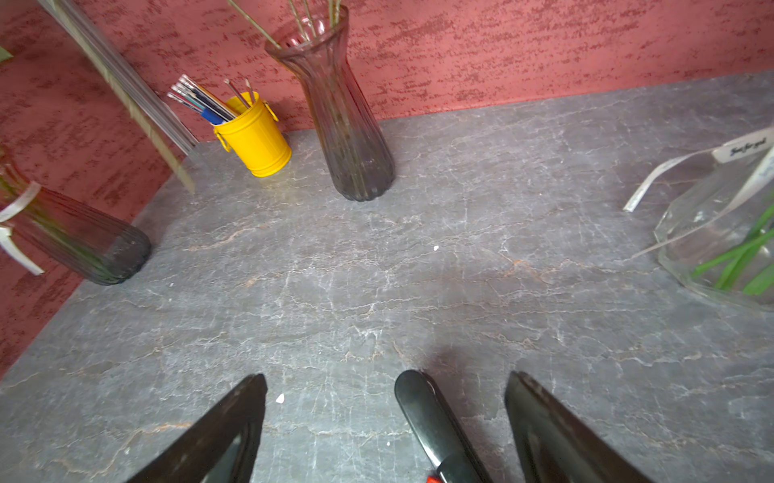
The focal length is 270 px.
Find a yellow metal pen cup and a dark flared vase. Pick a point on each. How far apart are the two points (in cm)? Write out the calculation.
Yellow metal pen cup: pixel (251, 135), depth ≈ 48.1 cm
Dark flared vase: pixel (358, 158), depth ≈ 37.0 cm
Offset in the image plane ≈ 21.1 cm
Depth offset = 48.1 − 37.0 = 11.1 cm
Total distance = √(offset in the image plane² + depth offset²) = √(21.1² + 11.1²) = 23.8 cm
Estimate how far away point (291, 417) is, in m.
0.283
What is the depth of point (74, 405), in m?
0.362
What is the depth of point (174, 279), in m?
0.446
